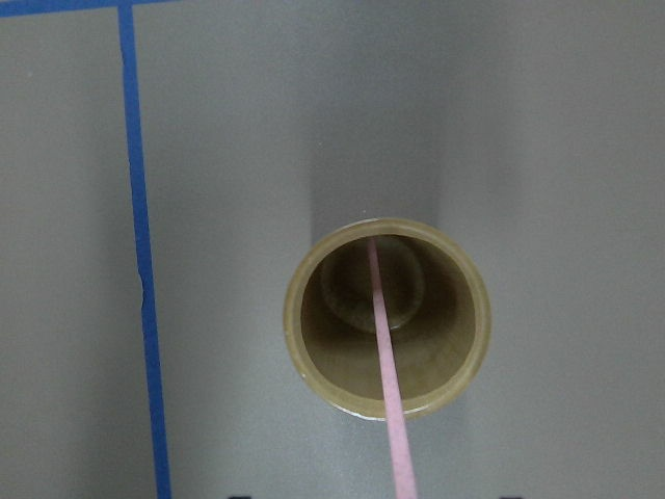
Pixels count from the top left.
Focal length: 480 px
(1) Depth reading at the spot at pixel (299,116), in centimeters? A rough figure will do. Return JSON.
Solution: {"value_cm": 31}
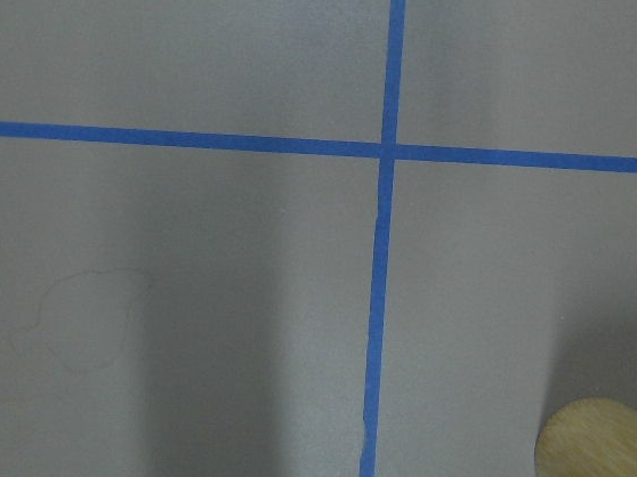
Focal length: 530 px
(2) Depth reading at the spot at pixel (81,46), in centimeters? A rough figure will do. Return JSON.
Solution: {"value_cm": 35}
